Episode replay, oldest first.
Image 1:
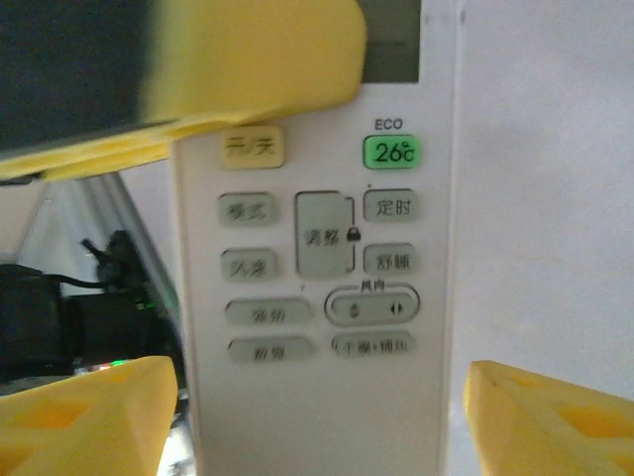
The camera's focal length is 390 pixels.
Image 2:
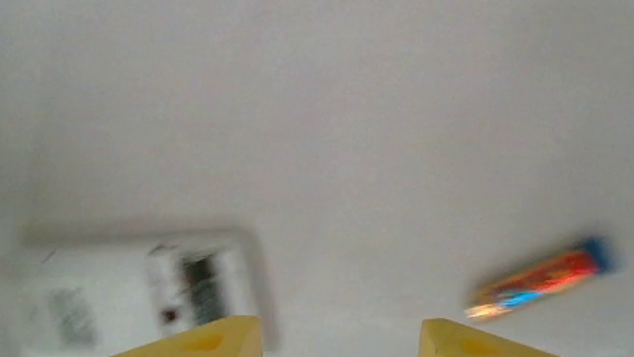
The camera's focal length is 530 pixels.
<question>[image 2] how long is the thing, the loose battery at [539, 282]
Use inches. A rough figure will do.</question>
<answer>2 inches</answer>
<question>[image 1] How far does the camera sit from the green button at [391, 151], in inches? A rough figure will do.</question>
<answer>3 inches</answer>
